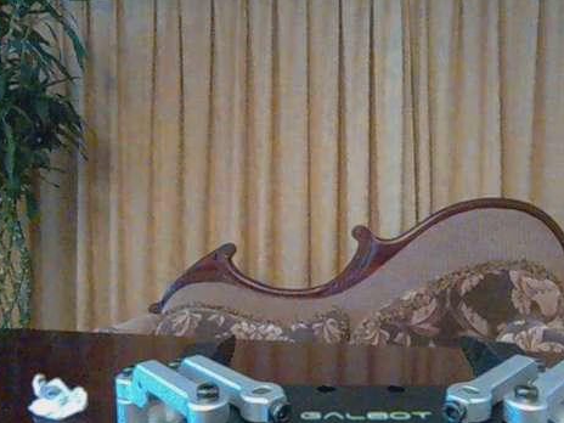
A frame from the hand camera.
Set the gripper width for the scrap at column 58, row 396: how wide is it? Tell me briefly. -> 4.9 centimeters wide.
Could you estimate how far the scrap at column 58, row 396 is from the camera? Tell me briefly. -> Approximately 46.0 centimeters.
